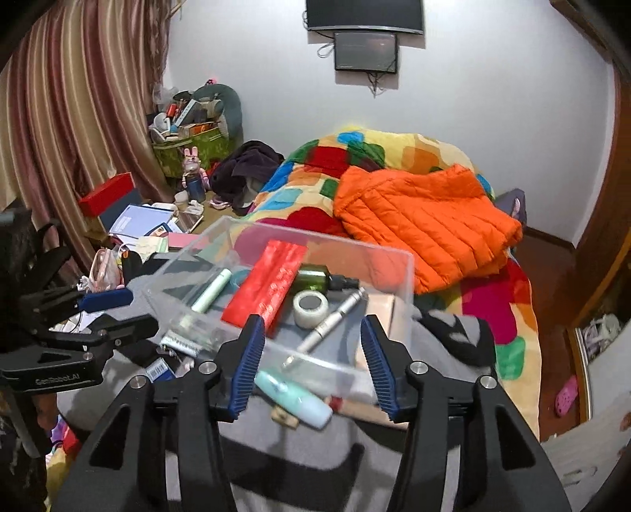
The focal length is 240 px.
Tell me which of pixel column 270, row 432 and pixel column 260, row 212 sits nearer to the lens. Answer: pixel column 270, row 432
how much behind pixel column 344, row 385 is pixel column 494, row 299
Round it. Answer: about 25 cm
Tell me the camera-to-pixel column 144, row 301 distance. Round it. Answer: about 29 cm
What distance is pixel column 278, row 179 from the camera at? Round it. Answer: about 82 cm
